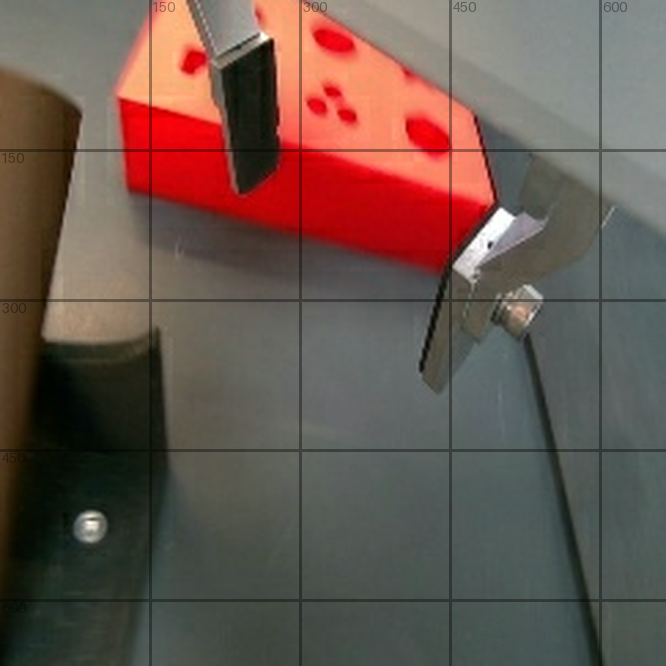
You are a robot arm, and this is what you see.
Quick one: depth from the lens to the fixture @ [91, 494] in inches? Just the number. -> 6.8
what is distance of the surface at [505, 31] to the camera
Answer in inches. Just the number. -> 2.6
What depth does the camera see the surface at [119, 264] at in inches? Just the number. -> 9.4
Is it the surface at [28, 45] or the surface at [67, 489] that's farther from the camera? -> surface at [28, 45]
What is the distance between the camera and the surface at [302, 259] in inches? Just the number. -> 11.0
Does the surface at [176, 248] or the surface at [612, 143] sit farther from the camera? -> surface at [176, 248]
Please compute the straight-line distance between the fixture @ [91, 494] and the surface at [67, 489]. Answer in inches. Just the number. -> 0.4
